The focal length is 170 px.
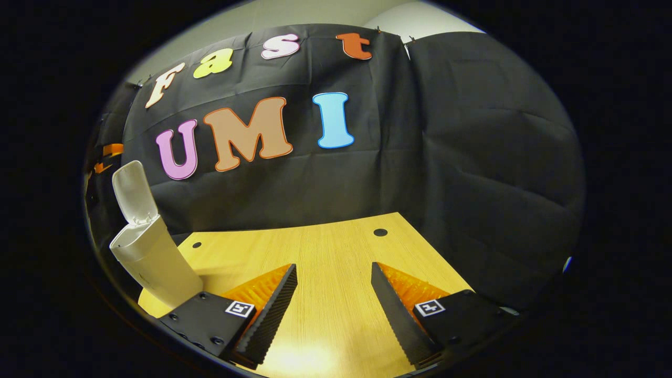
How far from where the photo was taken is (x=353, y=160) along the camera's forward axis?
27.60 inches

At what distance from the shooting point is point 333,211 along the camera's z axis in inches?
30.68

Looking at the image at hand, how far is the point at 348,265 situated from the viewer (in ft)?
1.70

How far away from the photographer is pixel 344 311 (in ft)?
1.14

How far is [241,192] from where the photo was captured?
66.5cm

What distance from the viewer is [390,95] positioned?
0.61 m

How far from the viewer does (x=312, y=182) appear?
0.71 m

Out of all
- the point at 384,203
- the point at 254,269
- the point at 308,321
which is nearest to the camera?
the point at 308,321

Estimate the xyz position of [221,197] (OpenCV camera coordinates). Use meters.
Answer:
(-0.477, -0.040, 0.653)

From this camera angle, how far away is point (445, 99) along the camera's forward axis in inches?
19.72

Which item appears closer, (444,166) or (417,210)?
(444,166)

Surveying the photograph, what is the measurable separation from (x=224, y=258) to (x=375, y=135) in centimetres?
84.8

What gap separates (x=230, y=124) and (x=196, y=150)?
0.21m

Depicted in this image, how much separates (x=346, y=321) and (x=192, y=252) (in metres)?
0.72

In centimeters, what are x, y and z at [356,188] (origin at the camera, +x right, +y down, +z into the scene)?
(11.7, -8.8, 75.5)

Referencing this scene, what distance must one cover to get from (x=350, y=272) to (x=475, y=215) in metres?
0.61

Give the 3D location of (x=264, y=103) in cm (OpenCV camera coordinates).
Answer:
(-25.3, -45.1, 53.2)

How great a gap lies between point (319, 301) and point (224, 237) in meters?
0.59

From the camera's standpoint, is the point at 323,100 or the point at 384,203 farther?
the point at 384,203

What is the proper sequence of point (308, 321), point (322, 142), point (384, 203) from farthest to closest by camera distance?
1. point (384, 203)
2. point (322, 142)
3. point (308, 321)

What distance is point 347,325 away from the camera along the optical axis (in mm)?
306

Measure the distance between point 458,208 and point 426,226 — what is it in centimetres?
25.1

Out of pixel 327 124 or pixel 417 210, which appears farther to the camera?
pixel 417 210
